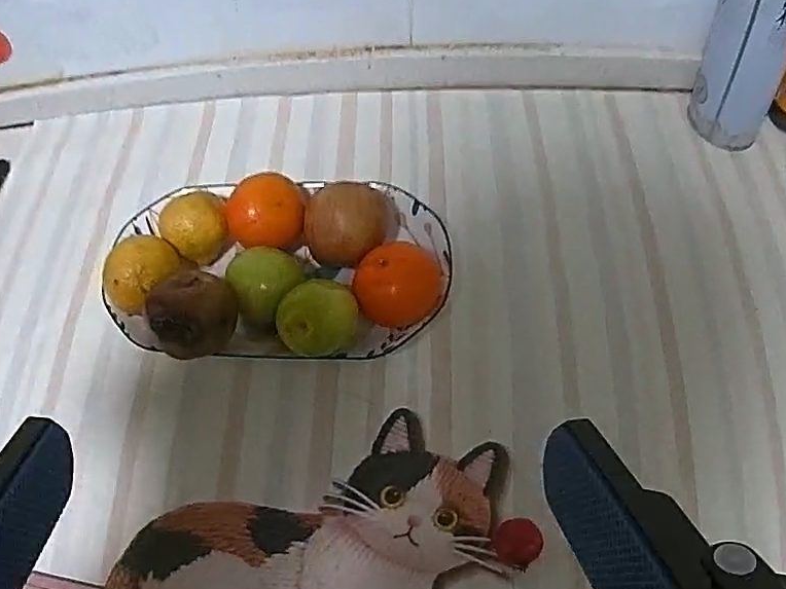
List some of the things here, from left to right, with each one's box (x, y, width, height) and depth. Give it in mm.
yellow fruit: [103, 235, 78, 80], 464 mm
oval fruit plate: [103, 182, 350, 181], 497 mm
brown fruit: [145, 267, 94, 93], 420 mm
yellow fruit: [157, 191, 72, 74], 491 mm
orange fruit: [224, 173, 82, 79], 482 mm
green fruit: [224, 247, 82, 82], 450 mm
green fruit: [276, 280, 84, 77], 419 mm
brown fruit: [303, 182, 94, 85], 459 mm
orange fruit: [352, 242, 92, 86], 430 mm

